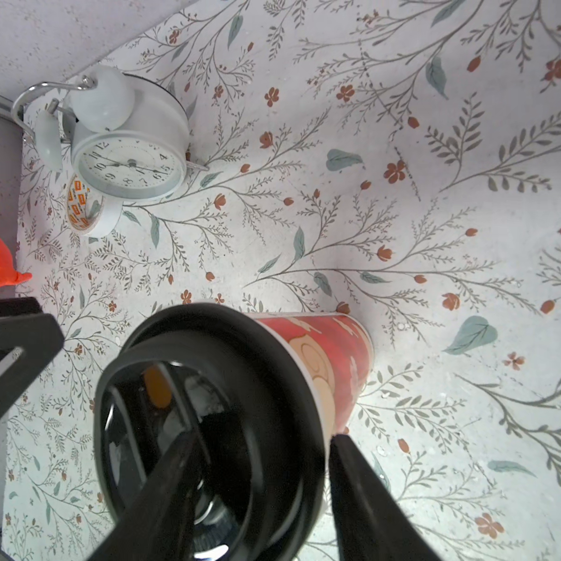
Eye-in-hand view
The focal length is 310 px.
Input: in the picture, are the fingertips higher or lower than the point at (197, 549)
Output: higher
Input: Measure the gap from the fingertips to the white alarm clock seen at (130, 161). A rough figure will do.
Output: 12 inches
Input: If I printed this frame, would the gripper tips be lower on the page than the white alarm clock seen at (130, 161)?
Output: yes
